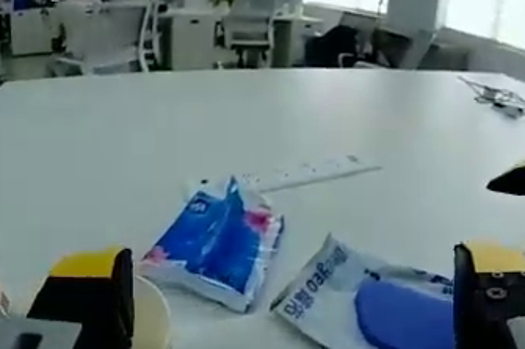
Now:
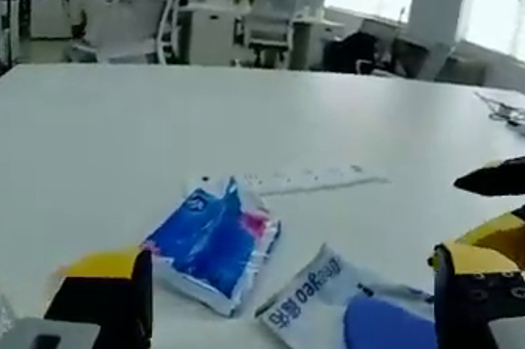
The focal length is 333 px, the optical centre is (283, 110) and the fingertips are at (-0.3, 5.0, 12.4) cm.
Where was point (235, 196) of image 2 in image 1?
[237, 195]
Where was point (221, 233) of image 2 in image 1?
[229, 233]
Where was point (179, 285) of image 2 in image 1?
[193, 286]
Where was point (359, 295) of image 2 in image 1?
[367, 279]
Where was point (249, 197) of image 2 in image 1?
[250, 196]
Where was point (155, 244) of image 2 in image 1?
[164, 249]
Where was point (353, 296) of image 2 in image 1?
[361, 281]
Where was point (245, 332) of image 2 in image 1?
[261, 325]
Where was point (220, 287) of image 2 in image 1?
[233, 284]
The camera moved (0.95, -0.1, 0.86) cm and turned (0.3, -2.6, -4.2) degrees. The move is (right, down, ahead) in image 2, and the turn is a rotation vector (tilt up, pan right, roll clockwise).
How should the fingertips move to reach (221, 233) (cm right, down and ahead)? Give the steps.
In image 1: (229, 233)
Lens distortion: too large to triangulate
Depth ≈ 28.3 cm
Right of the camera ≈ -5.6 cm
Down from the camera ≈ 11.2 cm
Offset = (right, down, depth) - fingertips = (-5.6, 11.2, 28.3) - (-0.3, 5.0, 12.4) = (-5.3, 6.2, 15.9) cm
Between the fingers? no
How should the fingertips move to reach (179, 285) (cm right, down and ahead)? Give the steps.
In image 1: (193, 286)
Lens distortion: too large to triangulate
Depth ≈ 22.3 cm
Right of the camera ≈ -8.0 cm
Down from the camera ≈ 13.6 cm
Offset = (right, down, depth) - fingertips = (-8.0, 13.6, 22.3) - (-0.3, 5.0, 12.4) = (-7.7, 8.6, 9.9) cm
Between the fingers? no
